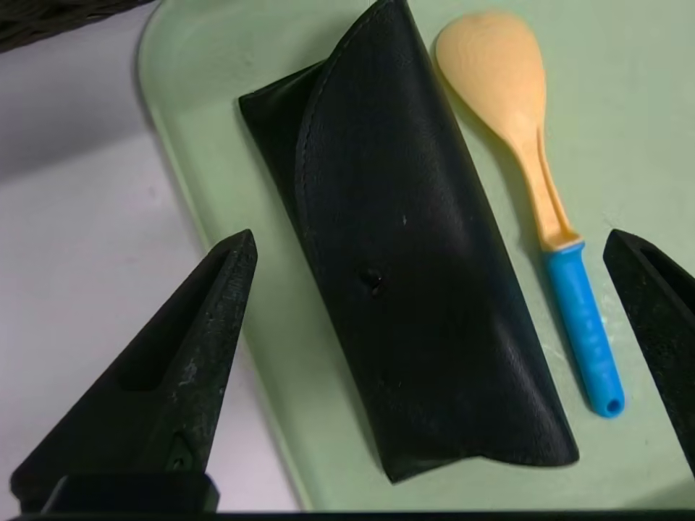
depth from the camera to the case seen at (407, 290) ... 15.6 centimeters
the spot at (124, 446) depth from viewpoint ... 6.7 centimeters
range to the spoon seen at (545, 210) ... 18.0 centimeters
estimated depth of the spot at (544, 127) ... 17.8 centimeters
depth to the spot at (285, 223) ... 19.0 centimeters
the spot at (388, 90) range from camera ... 15.1 centimeters
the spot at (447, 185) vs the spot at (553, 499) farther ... the spot at (553, 499)
